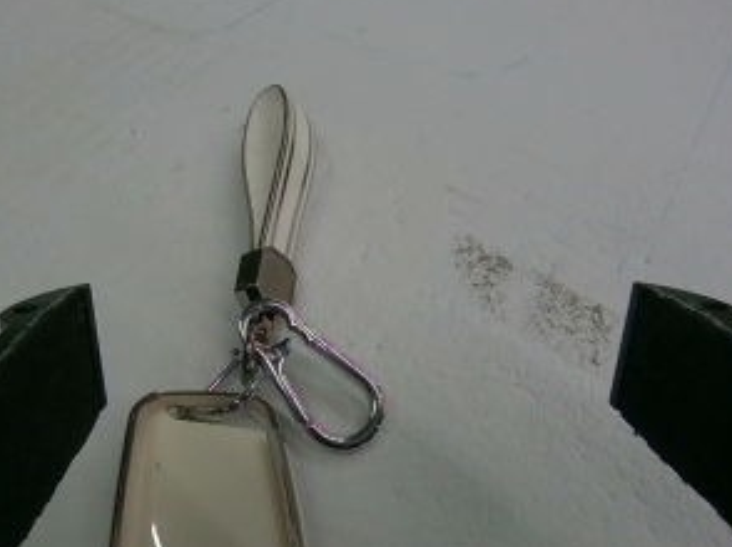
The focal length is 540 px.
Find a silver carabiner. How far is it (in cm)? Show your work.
Location: (270, 354)
Edge pixels: (245, 309), (372, 436)
Apparent size = √((372 - 245)² + (436 - 309)²) = 180 px
Physical size ≈ 4.6 cm
Distance = focal length × physical size / apparent size = 540 × 4.6 / 180 = 13.8 cm
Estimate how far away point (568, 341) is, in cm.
15.2
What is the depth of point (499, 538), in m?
0.12
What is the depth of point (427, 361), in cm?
15.1
